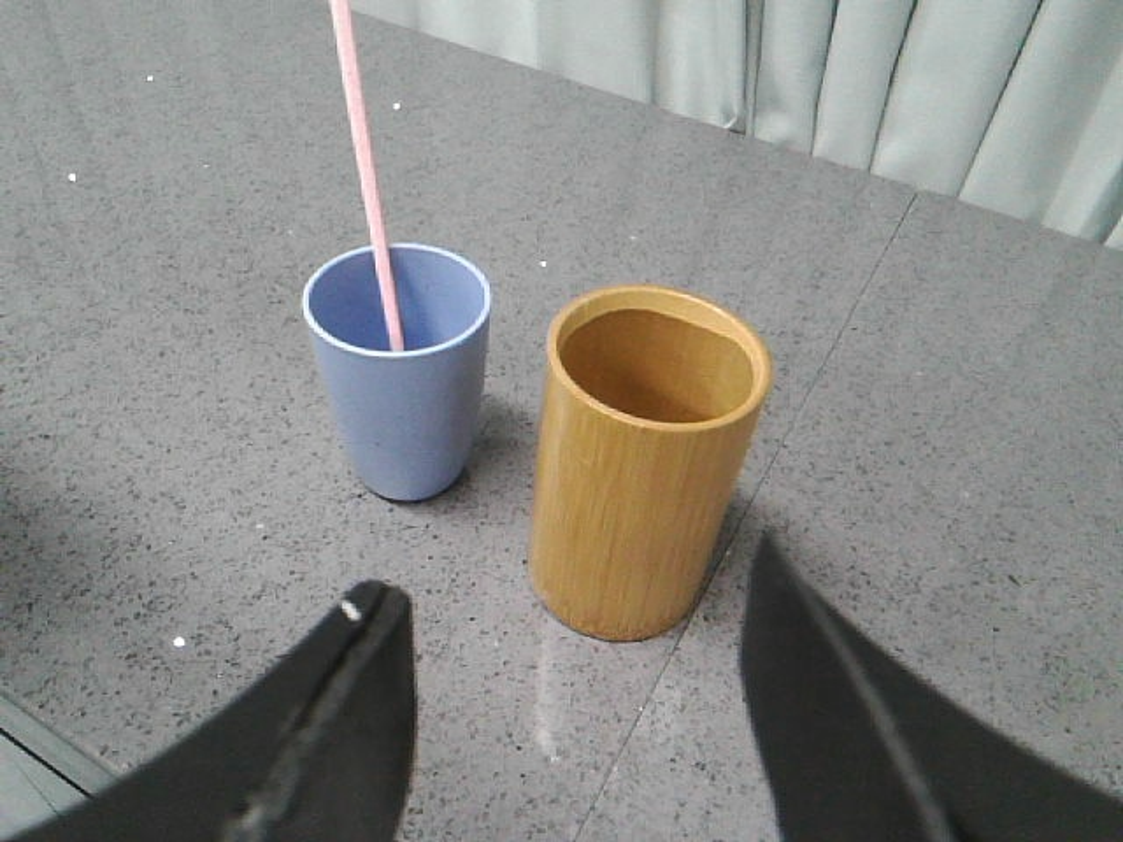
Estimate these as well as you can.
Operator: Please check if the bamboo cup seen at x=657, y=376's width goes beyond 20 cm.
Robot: no
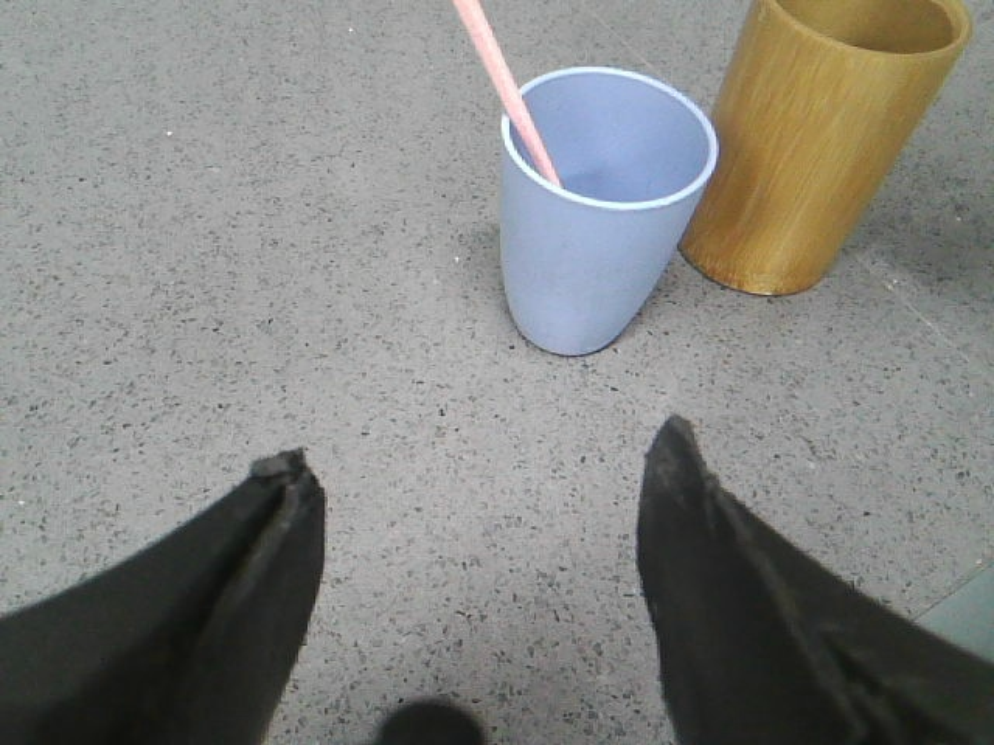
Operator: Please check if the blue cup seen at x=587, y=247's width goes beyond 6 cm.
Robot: yes
